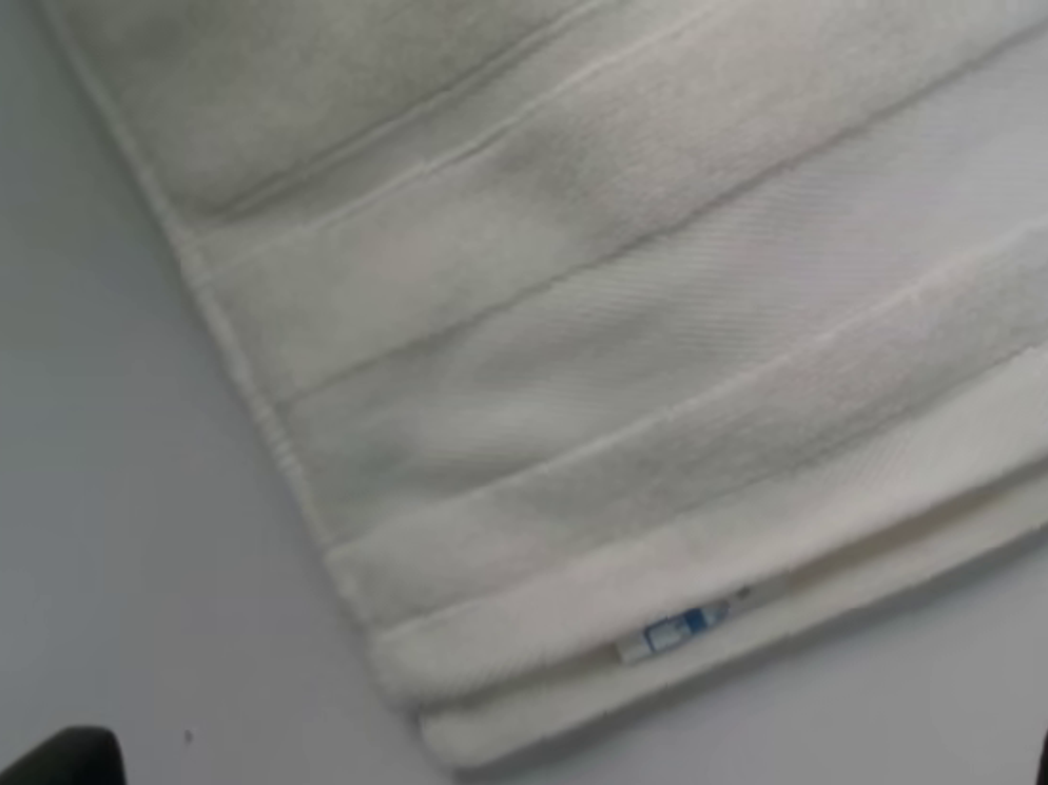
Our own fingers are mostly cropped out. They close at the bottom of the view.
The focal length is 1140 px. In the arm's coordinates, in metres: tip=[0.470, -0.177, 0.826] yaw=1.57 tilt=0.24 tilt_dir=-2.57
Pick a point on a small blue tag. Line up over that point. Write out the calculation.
Small blue tag: pixel (679, 626)
Spot straight below the gripper: (635, 527)
Error right in the picture ≈ 0.008 m
Error up in the picture ≈ -0.019 m
Picture right, in the arm's axes = (cos(yaw), sin(yaw)) = (cos(1.57), sin(1.57)) = (0.001, 1.000)
Picture up, in the arm's axes = (-sin(yaw), cos(yaw)) = (-1.000, 0.001)
Move = error right × picture right + error up × picture up = 0.008 × (0.001, 1.000) + (-0.019) × (-1.000, 0.001) = (0.019, 0.008) m
Goal = tip + move = (0.470, -0.177) + (0.019, 0.008) = (0.489, -0.169) m
Length of the move = √(0.019² + 0.008²) = 0.021 m
Lined up before moving (within 0.02 m)? 0.021 ≥ 0.02, so no
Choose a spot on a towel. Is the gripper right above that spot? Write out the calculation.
Towel: pixel (700, 343)
Spot straight below the gripper: (635, 527)
Error right in the picture ≈ 0.011 m
Error up in the picture ≈ 0.035 m
Picture right, in the arm's axes = (cos(yaw), sin(yaw)) = (cos(1.57), sin(1.57)) = (0.001, 1.000)
Picture up, in the arm's axes = (-sin(yaw), cos(yaw)) = (-1.000, 0.001)
Move = error right × picture right + error up × picture up = 0.011 × (0.001, 1.000) + 0.035 × (-1.000, 0.001) = (-0.035, 0.011) m
Goal = tip + move = (0.470, -0.177) + (-0.035, 0.011) = (0.435, -0.166) m
Length of the move = √((-0.035)² + 0.011²) = 0.037 m
Lined up (within 0.02 m)? 0.037 ≥ 0.02, so no
